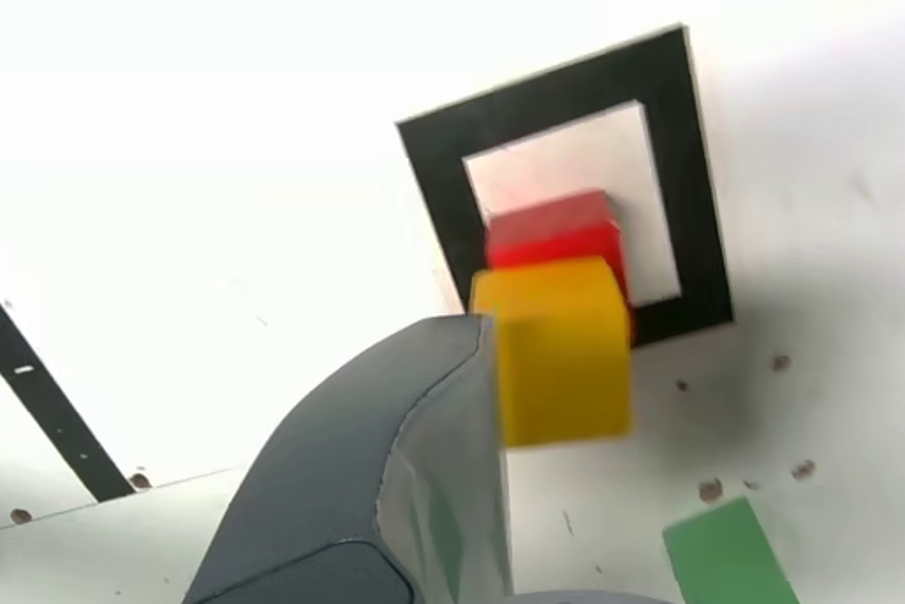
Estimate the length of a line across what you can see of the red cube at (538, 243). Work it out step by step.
Real size ≈ 4.2 cm
Edge pixels: (486, 243), (622, 243)
Size in pixels = 622 − 486 = 136 px
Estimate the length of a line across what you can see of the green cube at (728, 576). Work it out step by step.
Real size ≈ 4.2 cm
Edge pixels: (686, 598), (772, 555)
Size in pixels = √((772 − 686)² + (598 − 555)²) = 96 px
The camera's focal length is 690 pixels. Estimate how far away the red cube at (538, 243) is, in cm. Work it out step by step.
Distance = focal length × real size / size in pixels = 690 × 4.2 / 136 = 21.3 cm
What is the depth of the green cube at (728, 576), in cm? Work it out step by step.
Distance = focal length × real size / size in pixels = 690 × 4.2 / 96 = 30.2 cm
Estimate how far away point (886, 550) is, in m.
0.315
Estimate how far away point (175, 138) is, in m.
0.233
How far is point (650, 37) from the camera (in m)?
0.216
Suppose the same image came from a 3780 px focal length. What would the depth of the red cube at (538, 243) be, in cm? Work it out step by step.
Distance = focal length × real size / size in pixels = 3780 × 4.2 / 136 = 116.7 cm
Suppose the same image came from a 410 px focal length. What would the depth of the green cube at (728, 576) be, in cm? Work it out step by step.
Distance = focal length × real size / size in pixels = 410 × 4.2 / 96 = 17.9 cm
